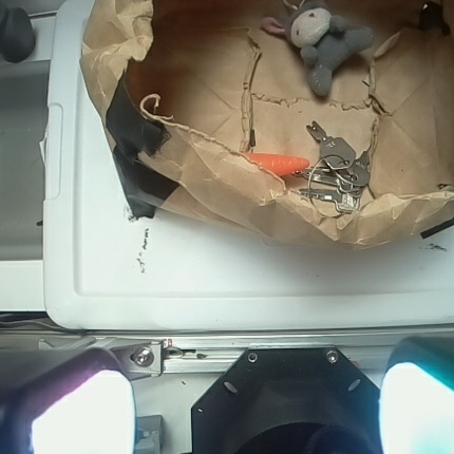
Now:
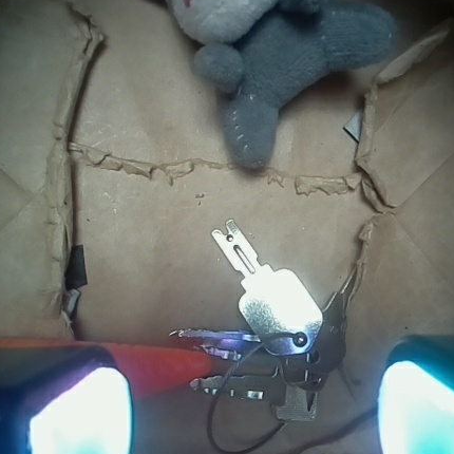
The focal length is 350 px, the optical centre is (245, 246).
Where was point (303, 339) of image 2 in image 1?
[348, 166]
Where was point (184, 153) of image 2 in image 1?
[293, 94]
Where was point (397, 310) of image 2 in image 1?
[396, 161]
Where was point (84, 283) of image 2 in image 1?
[255, 144]
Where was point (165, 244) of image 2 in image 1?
[286, 130]
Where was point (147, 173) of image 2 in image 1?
[279, 102]
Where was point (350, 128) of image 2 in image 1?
[365, 80]
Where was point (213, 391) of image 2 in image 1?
[309, 195]
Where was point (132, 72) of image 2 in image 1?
[272, 64]
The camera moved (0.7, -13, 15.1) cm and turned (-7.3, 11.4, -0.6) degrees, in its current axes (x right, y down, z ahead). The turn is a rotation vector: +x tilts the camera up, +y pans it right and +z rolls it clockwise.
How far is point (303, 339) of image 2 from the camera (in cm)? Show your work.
Match in image 1: (348, 166)
Lens distortion: small
Without the rotation = (348, 166) rotated by (7.3, -11.4, 0.6) degrees = (279, 122)
Shift in y = 122 - 339 = -217 px
Pixels from centre = 122 - 246 = -124 px
Depth = (focal length * move down - pixels from centre * move ahead) / shift = (350 * (-13) - (-124) * 15.1) / (-217) = (-4550 - (-1872.4)) / (-217) = -2677.6 / (-217) = 12.3 cm
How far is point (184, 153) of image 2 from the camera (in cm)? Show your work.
Match in image 1: (293, 94)
Lens distortion: small
Without the rotation = (293, 94) rotated by (7.3, -11.4, 0.6) degrees = (226, 39)
Shift in y = 39 - 153 = -114 px
Pixels from centre = 39 - 246 = -207 px
Depth = (focal length * move down - pixels from centre * move ahead) / shift = (350 * (-13) - (-207) * 15.1) / (-114) = (-4550 - (-3125.7)) / (-114) = -1424.3 / (-114) = 12.5 cm
